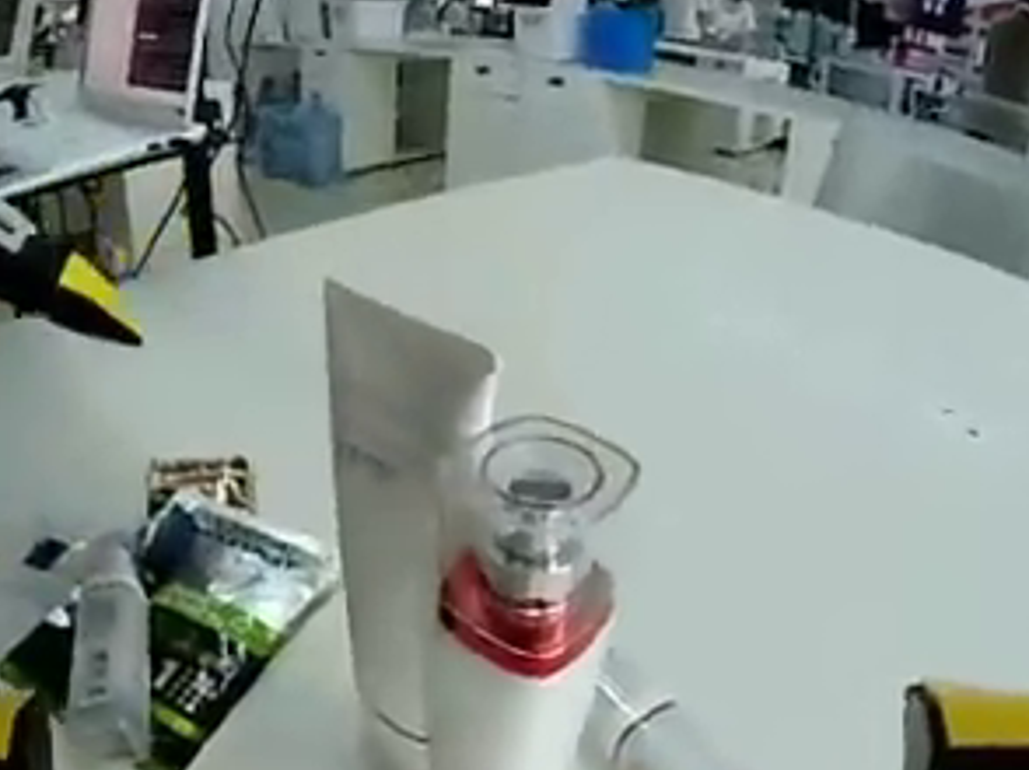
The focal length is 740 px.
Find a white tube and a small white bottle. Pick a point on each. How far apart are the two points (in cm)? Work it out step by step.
White tube: pixel (407, 383), depth ≈ 18.2 cm
Small white bottle: pixel (526, 600), depth ≈ 16.9 cm
Offset in the image plane ≈ 5.9 cm
Depth offset = 18.2 - 16.9 = 1.3 cm
Total distance = √(offset in the image plane² + depth offset²) = √(5.9² + 1.3²) = 6.0 cm
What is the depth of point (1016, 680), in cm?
27.7
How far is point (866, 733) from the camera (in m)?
0.27
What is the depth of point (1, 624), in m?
0.29
